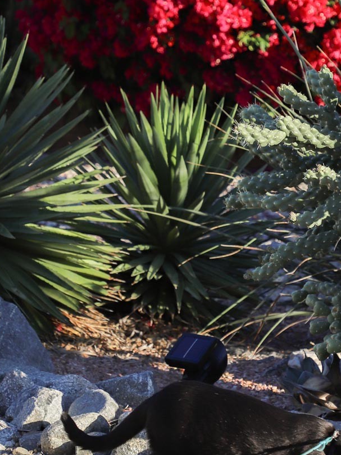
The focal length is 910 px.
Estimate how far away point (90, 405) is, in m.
4.344
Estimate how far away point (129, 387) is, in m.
4.711
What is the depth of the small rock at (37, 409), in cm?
429.7
